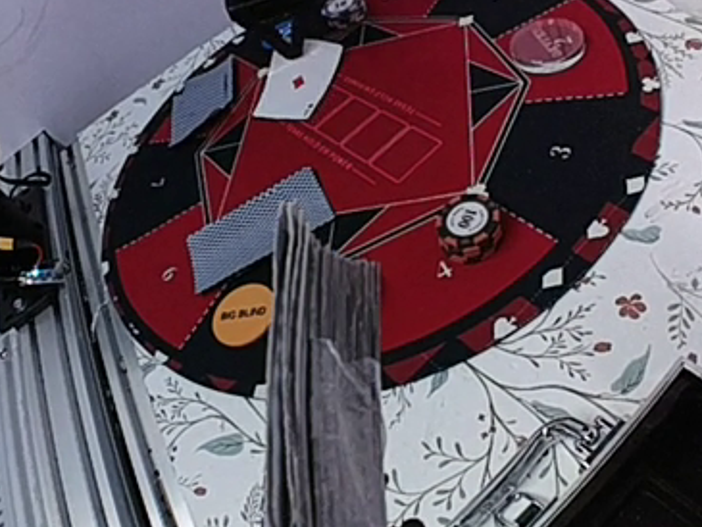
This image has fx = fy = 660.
Between the surface at (577, 506) and the surface at (666, 276), the greater distance from the camera belongs to the surface at (666, 276).
The distance of the surface at (666, 276) from the surface at (577, 506) is about 148 mm.
From the camera's viewpoint, the farther of the surface at (483, 77) and the surface at (37, 54) is the surface at (37, 54).
The camera's distance to the surface at (262, 2) comes out to 469 mm.
Of the surface at (612, 197) and the surface at (79, 37), the one in front from the camera's view is the surface at (612, 197).
